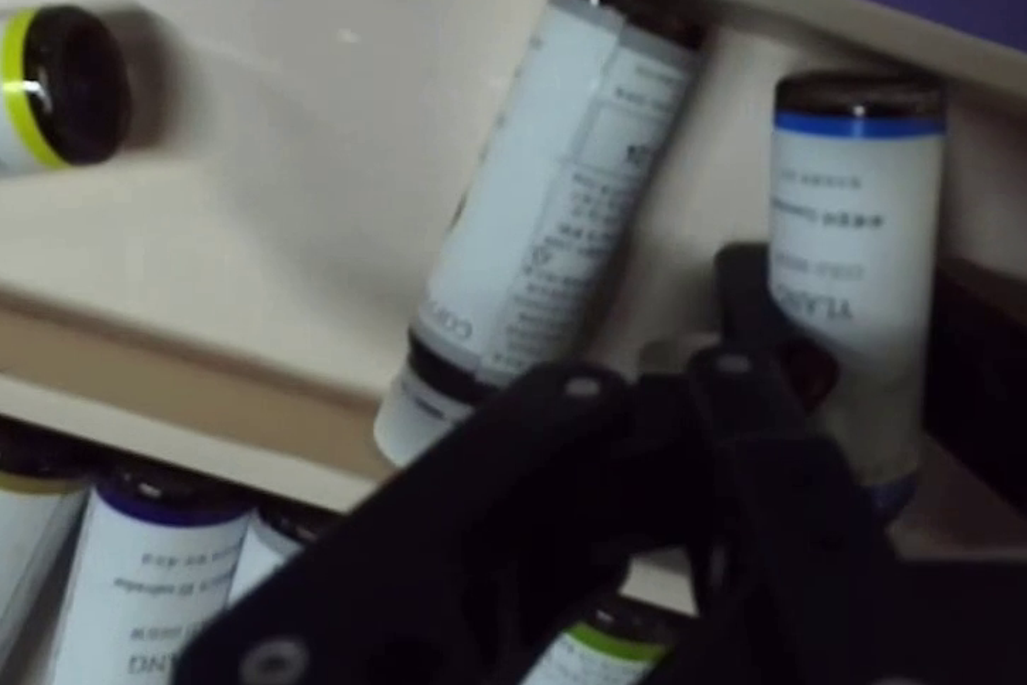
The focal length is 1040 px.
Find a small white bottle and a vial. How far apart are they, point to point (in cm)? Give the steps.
Small white bottle: pixel (164, 530), depth ≈ 15.7 cm
Vial: pixel (604, 77), depth ≈ 14.5 cm
Difference in the image plane ≈ 9.5 cm
Depth difference = 15.7 - 14.5 = 1.2 cm
Straight-line distance = sqrt(difference in the image plane^2 + depth difference^2) = sqrt(9.5^2 + 1.2^2) = 9.6 cm
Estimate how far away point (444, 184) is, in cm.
16.8
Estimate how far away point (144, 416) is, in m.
0.15
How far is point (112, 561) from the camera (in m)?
0.16
